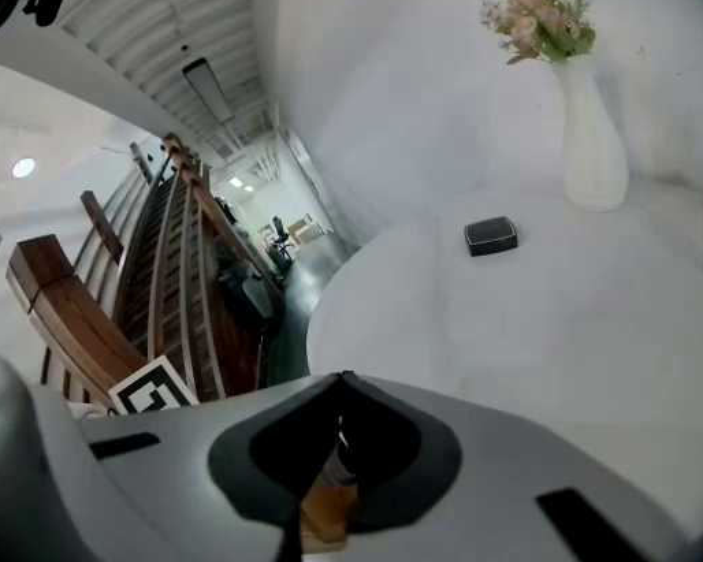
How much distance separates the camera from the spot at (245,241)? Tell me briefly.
Approximately 2.37 m.
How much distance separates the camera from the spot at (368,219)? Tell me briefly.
Approximately 1.70 m.
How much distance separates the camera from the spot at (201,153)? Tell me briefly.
Approximately 2.39 m.
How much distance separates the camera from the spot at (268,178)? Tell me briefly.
Approximately 3.61 m.
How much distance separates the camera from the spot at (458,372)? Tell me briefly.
Approximately 0.15 m.
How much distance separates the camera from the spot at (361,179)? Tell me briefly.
Approximately 1.34 m.
